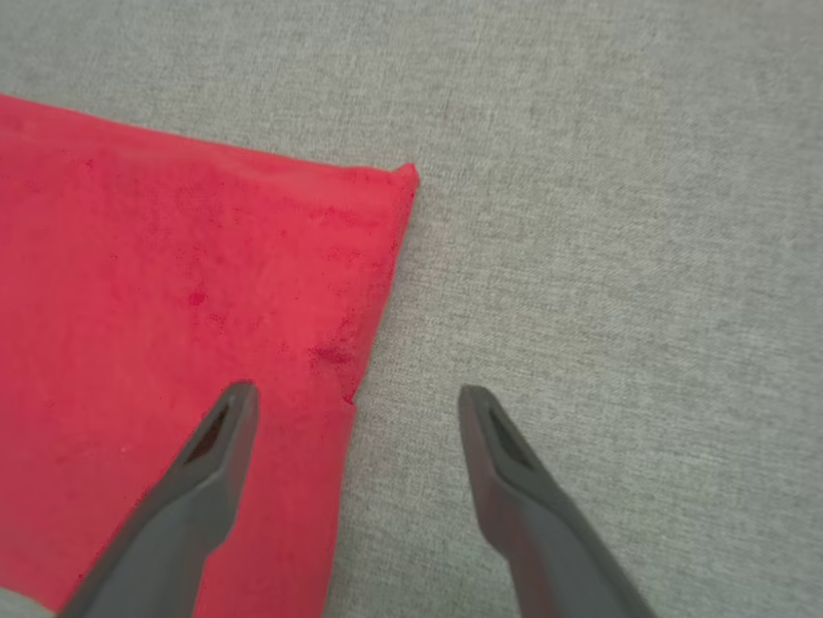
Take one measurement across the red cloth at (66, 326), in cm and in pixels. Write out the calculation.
Real span ≈ 16.0 cm
Opposite edges: (10, 588), (111, 124)
Span in pixels = √((111 − 10)² + (588 − 124)²) = 475 px
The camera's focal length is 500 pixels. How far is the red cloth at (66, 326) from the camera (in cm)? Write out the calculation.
Depth = focal length × real span ÷ span in pixels = 500 × 16.0 ÷ 475 = 16.8 cm
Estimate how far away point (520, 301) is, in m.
0.15
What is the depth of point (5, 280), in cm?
16.0
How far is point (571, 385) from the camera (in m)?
0.14
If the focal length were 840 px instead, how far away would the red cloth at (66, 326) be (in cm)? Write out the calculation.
Depth = focal length × real span ÷ span in pixels = 840 × 16.0 ÷ 475 = 28.3 cm
